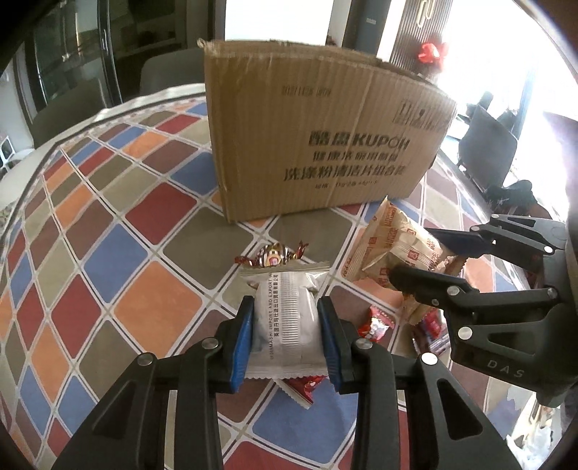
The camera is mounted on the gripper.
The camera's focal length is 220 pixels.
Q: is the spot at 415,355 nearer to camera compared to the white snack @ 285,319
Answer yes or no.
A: no
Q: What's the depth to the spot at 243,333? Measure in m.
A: about 0.085 metres
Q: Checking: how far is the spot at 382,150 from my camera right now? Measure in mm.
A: about 171 millimetres
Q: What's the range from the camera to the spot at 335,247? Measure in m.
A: about 0.210 metres
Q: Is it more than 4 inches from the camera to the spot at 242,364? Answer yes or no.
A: no
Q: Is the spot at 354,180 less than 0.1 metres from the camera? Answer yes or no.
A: no
